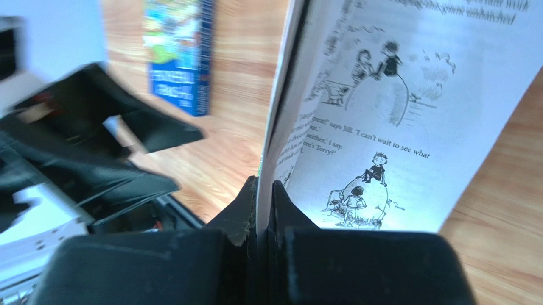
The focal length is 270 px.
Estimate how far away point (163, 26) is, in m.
0.386
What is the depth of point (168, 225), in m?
0.586
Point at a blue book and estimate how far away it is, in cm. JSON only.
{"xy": [178, 26], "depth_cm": 36.0}
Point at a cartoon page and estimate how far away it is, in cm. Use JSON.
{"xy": [436, 68], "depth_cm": 18.3}
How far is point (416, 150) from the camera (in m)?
0.203
